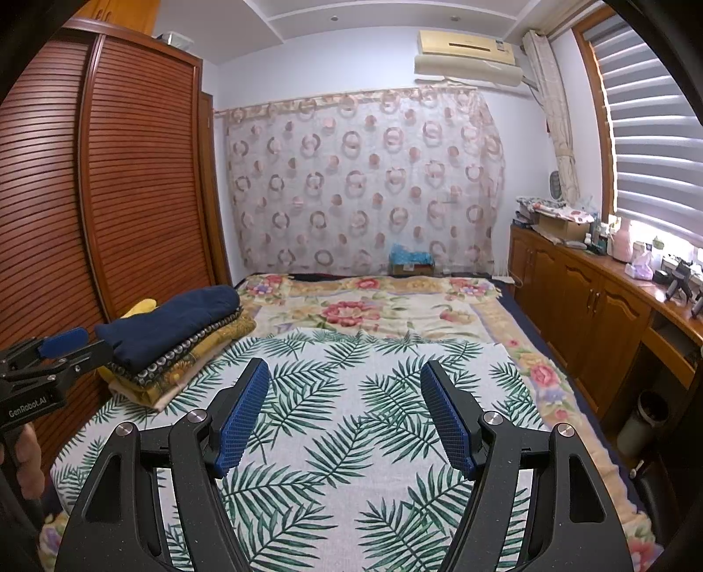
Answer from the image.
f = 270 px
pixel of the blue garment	column 175, row 320
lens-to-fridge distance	Not visible
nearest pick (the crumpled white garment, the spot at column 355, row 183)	No crumpled white garment in this image
